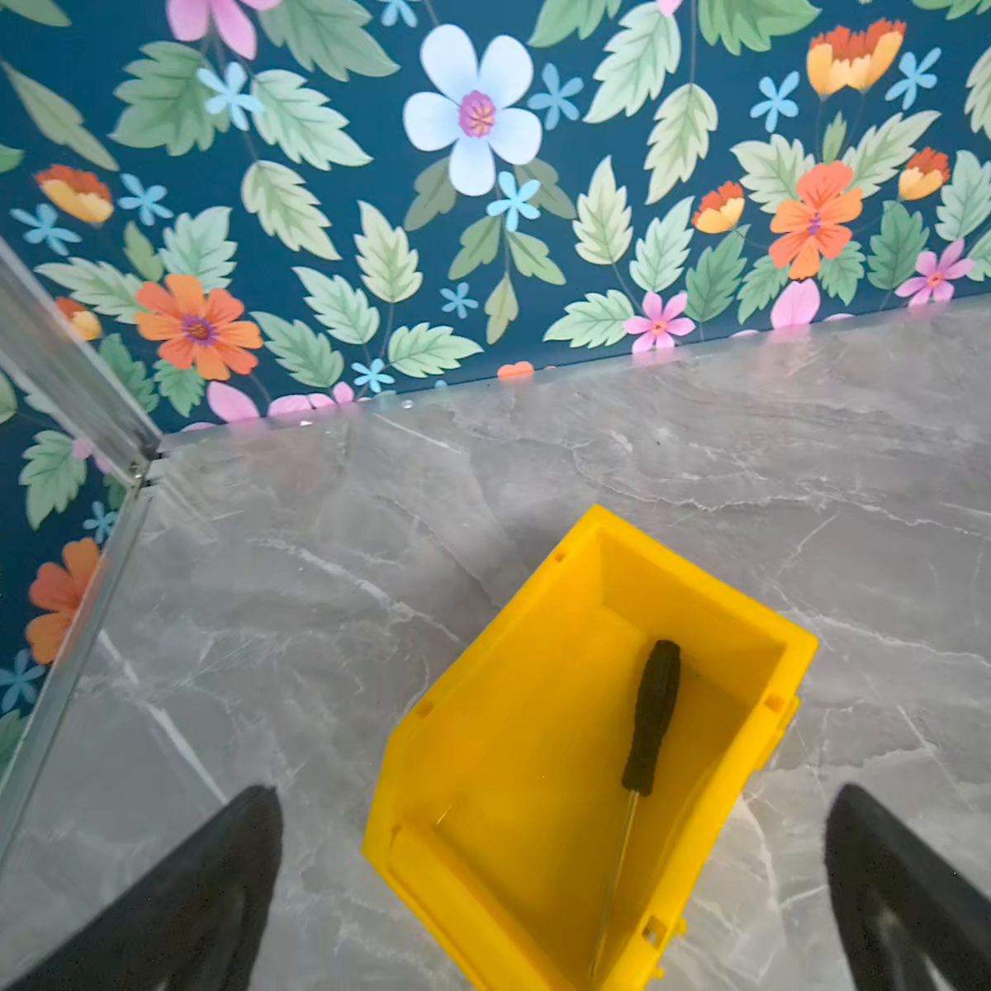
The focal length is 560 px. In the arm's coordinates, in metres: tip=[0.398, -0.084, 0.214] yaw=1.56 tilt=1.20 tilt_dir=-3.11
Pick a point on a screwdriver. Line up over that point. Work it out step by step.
Screwdriver: at (654, 713)
Where the gripper would land: (600, 948)
Offset right in the image ≈ 0.034 m
Offset up in the image ≈ 0.091 m
Image right, in the arm's axes = (cos(yaw), sin(yaw)) = (cos(1.56), sin(1.56)) = (0.011, 1.000)
Image up, in the arm's axes = (-sin(yaw), cos(yaw)) = (-1.000, 0.011)
Move = offset right × image right + offset up × image up = 0.034 × (0.011, 1.000) + 0.091 × (-1.000, 0.011) = (-0.091, 0.035) m
New position = tip + move = (0.398, -0.084) + (-0.091, 0.035) = (0.307, -0.049) m
Length of the move = √((-0.091)² + 0.035²) = 0.097 m
Lined up before moving (within 0.02 m)? 0.097 ≥ 0.02, so no
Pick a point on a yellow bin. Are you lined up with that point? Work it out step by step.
Yellow bin: at (481, 756)
Where the gripper would land: (600, 948)
Offset right in the image ≈ -0.059 m
Offset up in the image ≈ 0.077 m
Image right, in the arm's axes = (cos(yaw), sin(yaw)) = (cos(1.56), sin(1.56)) = (0.011, 1.000)
Image up, in the arm's axes = (-sin(yaw), cos(yaw)) = (-1.000, 0.011)
Move = offset right × image right + offset up × image up = -0.059 × (0.011, 1.000) + 0.077 × (-1.000, 0.011) = (-0.078, -0.058) m
New position = tip + move = (0.398, -0.084) + (-0.078, -0.058) = (0.320, -0.142) m
Length of the move = √((-0.078)² + (-0.058)²) = 0.097 m
Lined up (within 0.02 m)? 0.097 ≥ 0.02, so no
